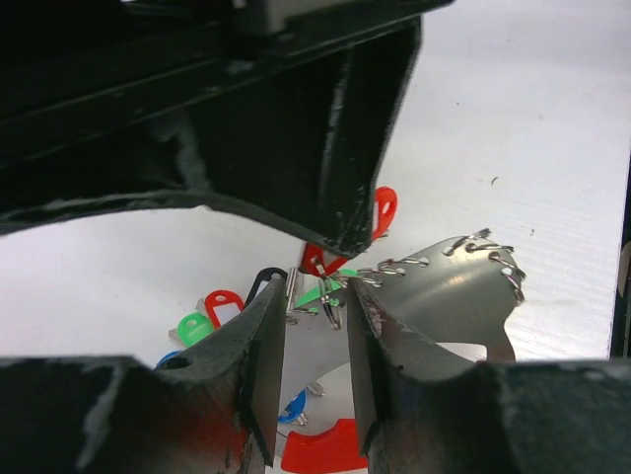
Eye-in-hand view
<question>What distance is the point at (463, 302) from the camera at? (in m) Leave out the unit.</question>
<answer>0.14</answer>
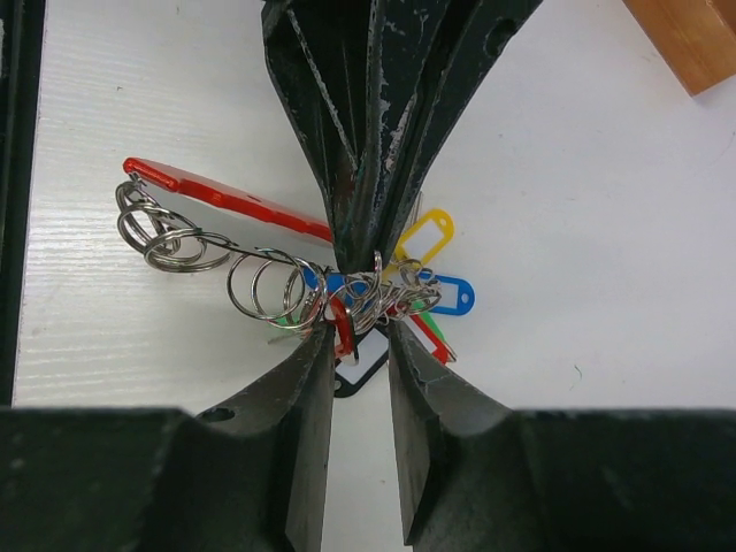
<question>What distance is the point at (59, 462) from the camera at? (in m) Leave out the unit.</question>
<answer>0.03</answer>
